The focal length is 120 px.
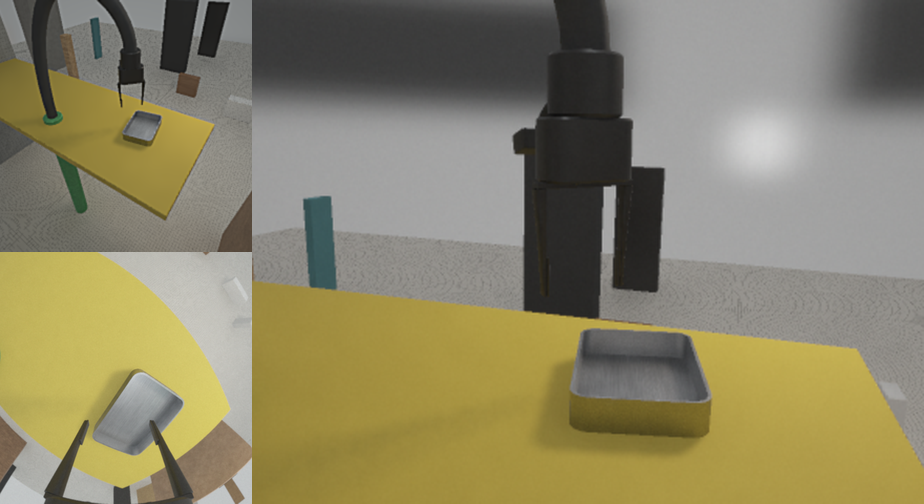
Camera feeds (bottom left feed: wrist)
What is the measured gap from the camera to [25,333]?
0.659 ft

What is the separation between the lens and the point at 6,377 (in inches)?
8.71

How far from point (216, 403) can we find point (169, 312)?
27.2 centimetres

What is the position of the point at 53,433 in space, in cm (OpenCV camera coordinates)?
(-19.4, 15.3, 27.3)

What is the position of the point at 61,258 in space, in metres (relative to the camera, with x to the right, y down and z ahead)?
(-0.139, -0.274, 0.159)

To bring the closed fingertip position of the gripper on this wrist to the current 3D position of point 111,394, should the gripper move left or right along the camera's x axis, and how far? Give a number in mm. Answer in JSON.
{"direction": "left", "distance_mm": 21}

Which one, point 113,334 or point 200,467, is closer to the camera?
point 113,334

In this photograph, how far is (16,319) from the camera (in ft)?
0.615

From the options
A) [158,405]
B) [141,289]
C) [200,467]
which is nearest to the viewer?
[141,289]

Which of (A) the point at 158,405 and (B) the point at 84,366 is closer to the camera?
(B) the point at 84,366

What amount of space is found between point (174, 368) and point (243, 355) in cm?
179.4

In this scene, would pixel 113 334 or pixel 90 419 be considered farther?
pixel 90 419

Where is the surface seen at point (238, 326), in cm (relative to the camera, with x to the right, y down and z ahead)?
(132.6, -59.8, 94.3)

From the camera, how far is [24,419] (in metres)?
0.257

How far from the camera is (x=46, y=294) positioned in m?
0.183

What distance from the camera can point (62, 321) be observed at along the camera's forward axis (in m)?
0.205

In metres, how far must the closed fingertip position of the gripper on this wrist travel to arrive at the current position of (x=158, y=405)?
0.134

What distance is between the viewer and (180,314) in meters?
0.983

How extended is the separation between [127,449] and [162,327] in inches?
11.32

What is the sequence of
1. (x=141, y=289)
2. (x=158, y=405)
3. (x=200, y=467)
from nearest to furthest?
1. (x=141, y=289)
2. (x=158, y=405)
3. (x=200, y=467)

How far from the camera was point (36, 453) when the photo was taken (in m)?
1.330

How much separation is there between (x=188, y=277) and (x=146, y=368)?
1349 millimetres

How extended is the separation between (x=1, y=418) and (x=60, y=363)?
2046mm

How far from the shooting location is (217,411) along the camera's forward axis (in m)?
0.293

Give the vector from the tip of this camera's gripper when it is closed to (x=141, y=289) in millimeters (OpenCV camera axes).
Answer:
(41, -233, 42)

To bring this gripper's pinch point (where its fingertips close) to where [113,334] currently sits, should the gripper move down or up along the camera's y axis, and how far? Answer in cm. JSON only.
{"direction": "up", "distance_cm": 14.1}

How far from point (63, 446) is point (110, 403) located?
20.6 cm
